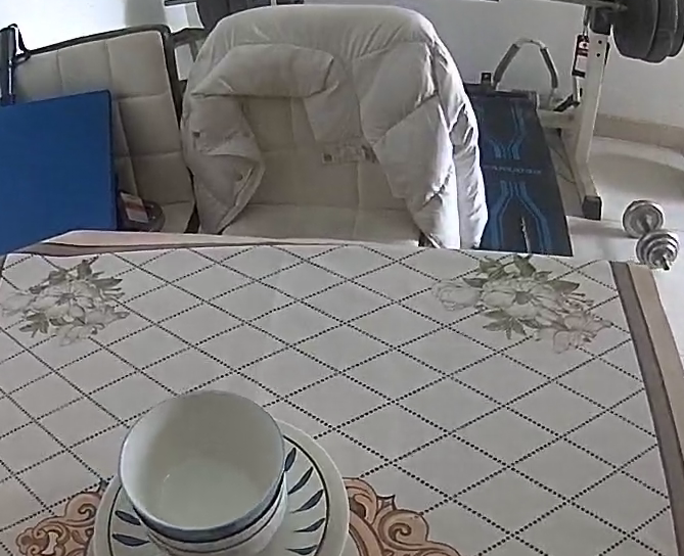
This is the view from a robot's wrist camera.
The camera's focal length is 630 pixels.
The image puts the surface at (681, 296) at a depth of one hundred seventy-one centimetres.
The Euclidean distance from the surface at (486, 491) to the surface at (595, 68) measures one hundred eighty-seven centimetres.
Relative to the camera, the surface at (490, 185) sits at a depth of one hundred eighty-three centimetres.
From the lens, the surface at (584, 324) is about sixty-five centimetres away.
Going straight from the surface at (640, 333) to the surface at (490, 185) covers one hundred twenty-four centimetres.
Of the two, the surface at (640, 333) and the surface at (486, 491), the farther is the surface at (640, 333).
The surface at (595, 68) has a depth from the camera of one hundred ninety-six centimetres.
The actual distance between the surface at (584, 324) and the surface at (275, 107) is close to seventy-eight centimetres.
